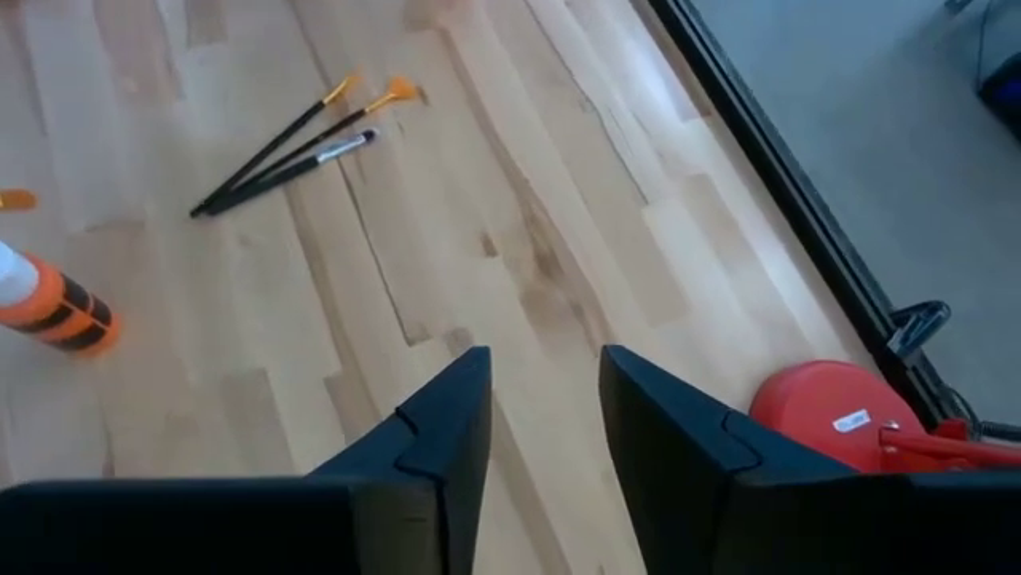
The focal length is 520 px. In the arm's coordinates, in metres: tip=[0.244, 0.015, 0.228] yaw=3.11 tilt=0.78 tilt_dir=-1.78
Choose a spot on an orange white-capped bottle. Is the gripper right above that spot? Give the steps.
Orange white-capped bottle: at (51, 310)
Going straight down, the gripper lands at: (459, 460)
Gap right in the image ≈ -0.210 m
Gap up in the image ≈ 0.060 m
Image right, in the arm's axes = (cos(yaw), sin(yaw)) = (cos(3.11), sin(3.11)) = (-1.000, 0.032)
Image up, in the arm's axes = (-sin(yaw), cos(yaw)) = (-0.032, -1.000)
Move = gap right × image right + gap up × image up = -0.210 × (-1.000, 0.032) + 0.060 × (-0.032, -1.000) = (0.208, -0.067) m
Target = tip + move = (0.244, 0.015) + (0.208, -0.067) = (0.452, -0.052) m
Length of the move = √(0.208² + (-0.067)²) = 0.219 m
Lined up (within 0.02 m)? 0.219 ≥ 0.02, so no
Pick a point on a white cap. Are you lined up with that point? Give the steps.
White cap: at (23, 280)
Going straight down, the gripper lands at: (459, 460)
Gap right in the image ≈ -0.210 m
Gap up in the image ≈ 0.066 m
Image right, in the arm's axes = (cos(yaw), sin(yaw)) = (cos(3.11), sin(3.11)) = (-1.000, 0.032)
Image up, in the arm's axes = (-sin(yaw), cos(yaw)) = (-0.032, -1.000)
Move = gap right × image right + gap up × image up = -0.210 × (-1.000, 0.032) + 0.066 × (-0.032, -1.000) = (0.208, -0.073) m
Target = tip + move = (0.244, 0.015) + (0.208, -0.073) = (0.452, -0.058) m
Length of the move = √(0.208² + (-0.073)²) = 0.220 m
Lined up (within 0.02 m)? 0.220 ≥ 0.02, so no
